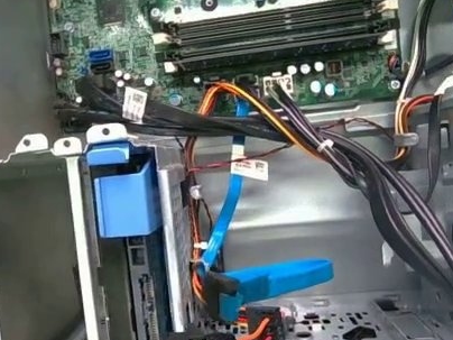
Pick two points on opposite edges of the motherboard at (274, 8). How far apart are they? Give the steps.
Actual size ≈ 24.1 cm
Edge pixels: (49, 8), (396, 8)
Apparent size = 396 − 49 = 347 px
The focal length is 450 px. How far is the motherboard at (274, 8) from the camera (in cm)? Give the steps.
Distance from the camera = focal length × actual size / apparent size = 450 × 24.1 / 347 = 31.3 cm
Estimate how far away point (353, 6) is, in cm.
29.5
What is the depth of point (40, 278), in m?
0.276
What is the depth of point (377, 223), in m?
0.218
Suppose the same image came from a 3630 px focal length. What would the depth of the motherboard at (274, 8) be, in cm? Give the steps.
Distance from the camera = focal length × actual size / apparent size = 3630 × 24.1 / 347 = 252.1 cm
